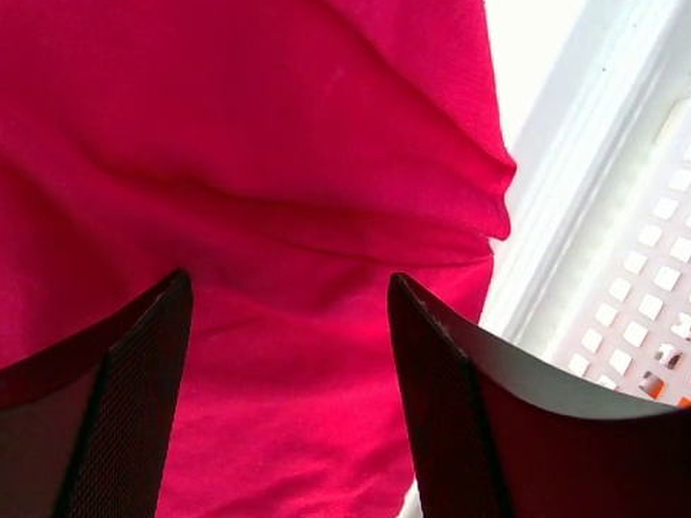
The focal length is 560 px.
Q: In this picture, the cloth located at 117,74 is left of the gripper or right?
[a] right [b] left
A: [b]
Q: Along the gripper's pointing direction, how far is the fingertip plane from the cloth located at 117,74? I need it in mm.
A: 23 mm
